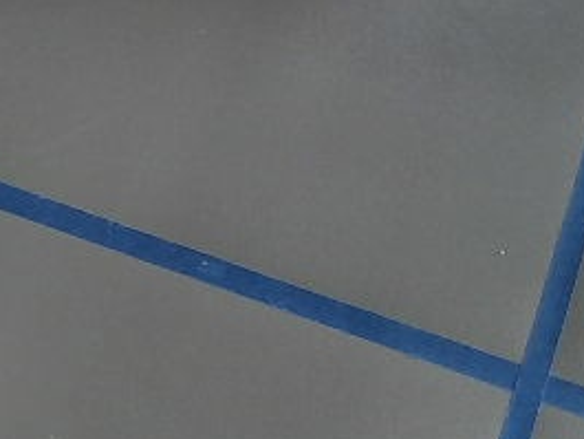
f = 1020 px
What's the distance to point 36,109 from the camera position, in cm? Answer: 38.2 cm.
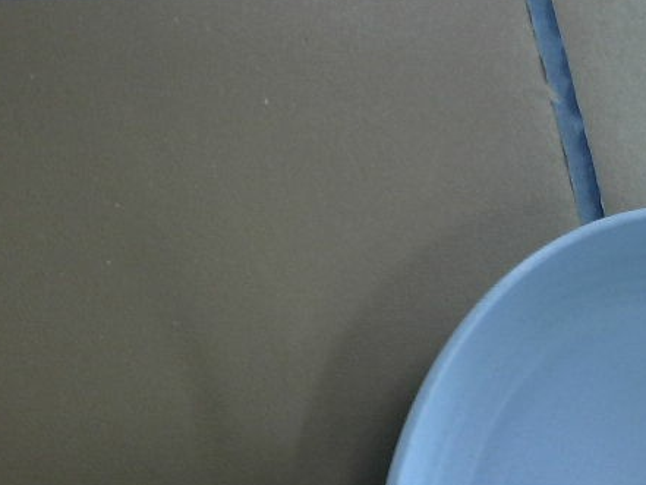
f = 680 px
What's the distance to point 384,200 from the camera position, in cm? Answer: 20.0 cm.
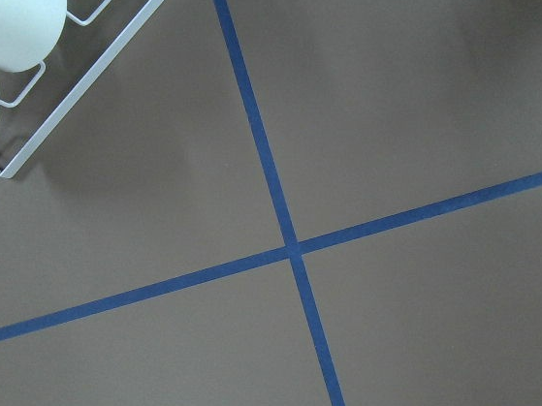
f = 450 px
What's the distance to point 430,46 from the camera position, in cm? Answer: 34.9 cm.
